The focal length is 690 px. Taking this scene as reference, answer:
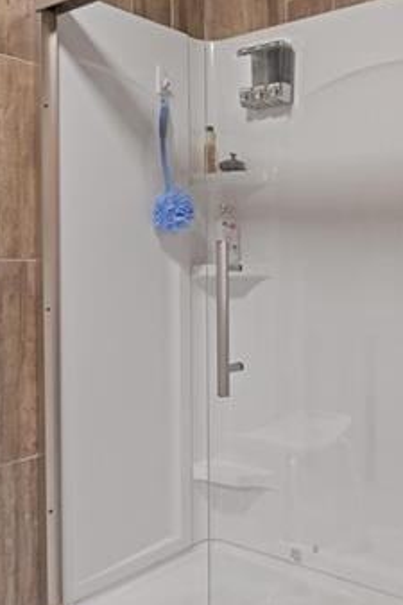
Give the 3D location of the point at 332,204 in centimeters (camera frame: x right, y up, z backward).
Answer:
(39, 29, -202)

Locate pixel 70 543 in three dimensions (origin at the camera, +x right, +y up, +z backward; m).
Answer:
(-0.37, -0.69, -2.06)

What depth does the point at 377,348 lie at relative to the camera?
1.99 meters

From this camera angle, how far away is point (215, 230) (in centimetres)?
212

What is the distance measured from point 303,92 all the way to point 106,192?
0.67 meters

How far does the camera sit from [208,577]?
6.53 feet

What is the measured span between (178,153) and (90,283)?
49 centimetres

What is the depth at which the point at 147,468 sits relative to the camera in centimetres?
225

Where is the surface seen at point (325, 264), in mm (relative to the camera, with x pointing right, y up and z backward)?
(374, 117, -2049)

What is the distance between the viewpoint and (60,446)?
202 centimetres

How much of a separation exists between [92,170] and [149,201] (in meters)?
0.22

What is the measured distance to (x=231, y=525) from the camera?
2.08m

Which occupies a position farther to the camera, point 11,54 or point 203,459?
point 203,459

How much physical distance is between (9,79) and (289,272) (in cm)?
95

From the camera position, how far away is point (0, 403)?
191 centimetres

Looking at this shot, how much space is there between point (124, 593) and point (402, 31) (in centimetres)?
182

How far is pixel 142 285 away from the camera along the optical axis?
7.28 ft

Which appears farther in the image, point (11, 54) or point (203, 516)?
point (203, 516)

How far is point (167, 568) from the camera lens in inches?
86.6

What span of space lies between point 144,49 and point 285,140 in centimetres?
53
